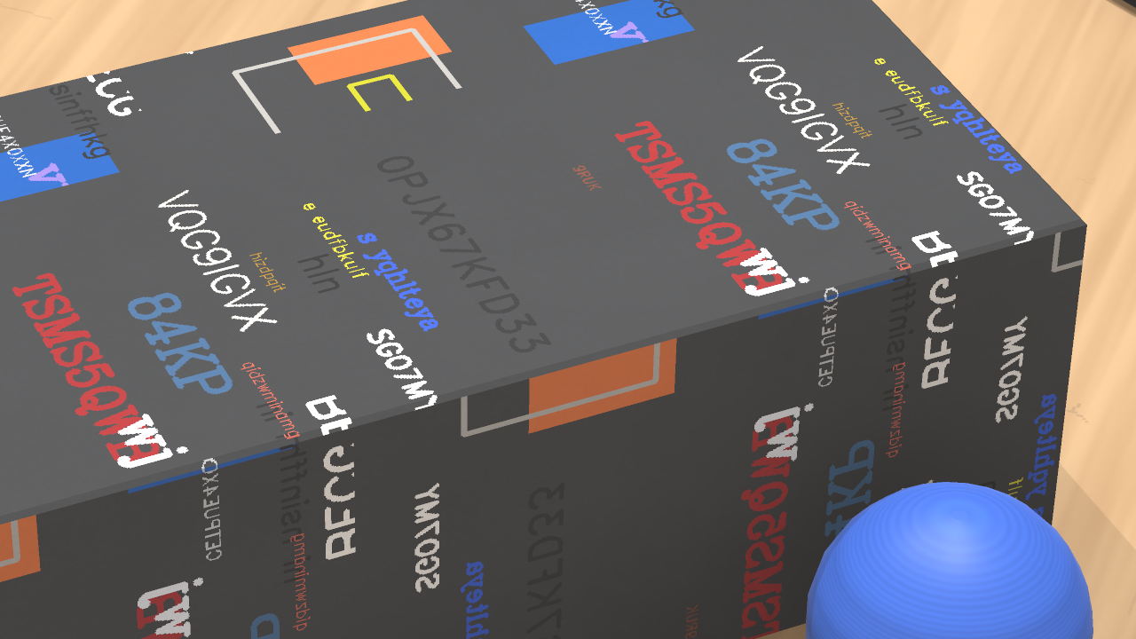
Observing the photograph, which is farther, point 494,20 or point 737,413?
point 494,20

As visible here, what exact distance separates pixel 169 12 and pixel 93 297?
0.19 m

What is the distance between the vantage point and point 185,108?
0.64 meters

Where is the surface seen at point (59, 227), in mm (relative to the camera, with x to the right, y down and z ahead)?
(-76, -14, 615)

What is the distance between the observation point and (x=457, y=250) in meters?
0.61

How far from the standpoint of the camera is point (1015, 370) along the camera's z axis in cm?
63.3

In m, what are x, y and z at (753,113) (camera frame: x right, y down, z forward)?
(0.029, -0.032, 0.642)

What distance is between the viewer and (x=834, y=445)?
2.051ft

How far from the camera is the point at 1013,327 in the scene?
2.058 feet

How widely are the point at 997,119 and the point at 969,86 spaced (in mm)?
12

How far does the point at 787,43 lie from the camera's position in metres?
0.66

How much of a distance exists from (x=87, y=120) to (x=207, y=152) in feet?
0.07

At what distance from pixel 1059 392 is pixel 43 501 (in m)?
0.17

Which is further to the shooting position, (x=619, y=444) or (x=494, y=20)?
(x=494, y=20)

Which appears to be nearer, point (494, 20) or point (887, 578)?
point (887, 578)

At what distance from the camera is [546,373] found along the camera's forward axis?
590mm

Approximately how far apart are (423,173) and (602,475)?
0.06 meters

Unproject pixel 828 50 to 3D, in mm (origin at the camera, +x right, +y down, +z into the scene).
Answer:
(42, -43, 657)

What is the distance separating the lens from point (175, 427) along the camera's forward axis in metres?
0.58

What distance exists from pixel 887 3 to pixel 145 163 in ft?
0.68

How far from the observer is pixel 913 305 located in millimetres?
615
